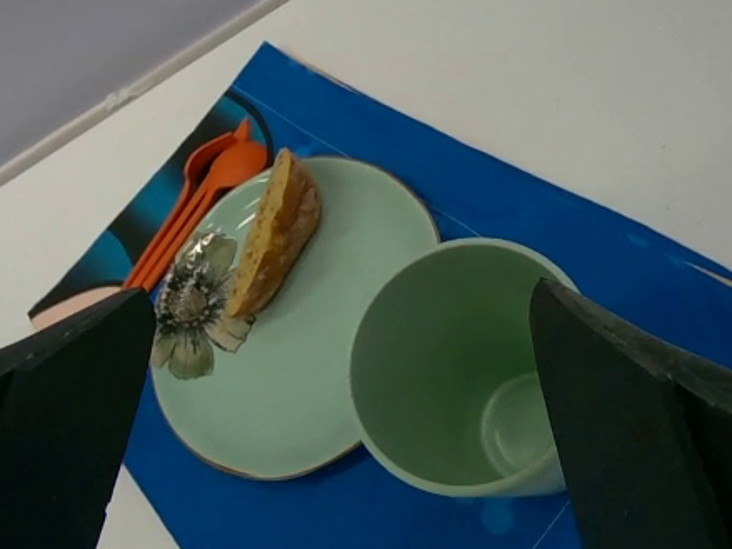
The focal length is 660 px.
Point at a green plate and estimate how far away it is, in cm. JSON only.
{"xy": [262, 407], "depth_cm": 37.8}
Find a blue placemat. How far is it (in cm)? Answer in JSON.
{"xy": [344, 538], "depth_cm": 33.1}
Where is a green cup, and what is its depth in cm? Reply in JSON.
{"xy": [444, 377], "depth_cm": 28.9}
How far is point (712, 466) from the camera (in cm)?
6.7
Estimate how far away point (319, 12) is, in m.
0.527
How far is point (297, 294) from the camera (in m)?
0.404
